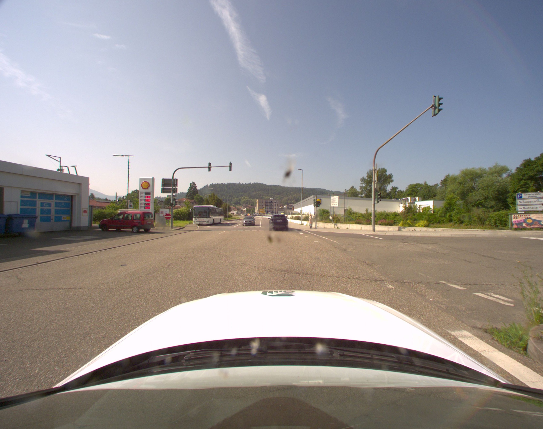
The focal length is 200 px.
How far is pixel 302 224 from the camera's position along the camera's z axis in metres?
29.4

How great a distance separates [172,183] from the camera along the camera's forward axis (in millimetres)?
21141

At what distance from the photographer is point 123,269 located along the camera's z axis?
583cm

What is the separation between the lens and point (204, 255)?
777 centimetres

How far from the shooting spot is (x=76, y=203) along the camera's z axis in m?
16.4

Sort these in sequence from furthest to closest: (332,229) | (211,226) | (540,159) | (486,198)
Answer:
1. (486,198)
2. (540,159)
3. (211,226)
4. (332,229)

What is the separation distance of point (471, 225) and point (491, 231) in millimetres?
1669

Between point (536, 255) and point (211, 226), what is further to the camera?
point (211, 226)

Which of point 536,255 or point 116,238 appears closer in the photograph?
point 536,255

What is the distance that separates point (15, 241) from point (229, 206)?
64.5 m

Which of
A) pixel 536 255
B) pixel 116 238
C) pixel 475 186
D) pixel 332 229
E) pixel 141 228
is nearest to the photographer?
pixel 536 255

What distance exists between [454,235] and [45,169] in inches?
1049

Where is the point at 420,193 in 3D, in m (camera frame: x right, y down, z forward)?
(54.46, -7.30, 75.91)

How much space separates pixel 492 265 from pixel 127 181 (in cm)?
3773

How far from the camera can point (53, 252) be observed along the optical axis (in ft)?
27.8

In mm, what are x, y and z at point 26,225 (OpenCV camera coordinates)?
(-14932, 694, 12202)

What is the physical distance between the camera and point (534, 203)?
43607 mm

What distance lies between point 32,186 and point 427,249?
23.0 meters

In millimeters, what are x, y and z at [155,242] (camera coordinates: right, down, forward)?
(-7099, 1682, 12029)

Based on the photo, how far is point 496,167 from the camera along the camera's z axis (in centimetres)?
5228

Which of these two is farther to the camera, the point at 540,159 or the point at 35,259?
the point at 540,159

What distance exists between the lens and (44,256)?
7.80 metres

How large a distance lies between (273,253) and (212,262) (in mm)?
2407
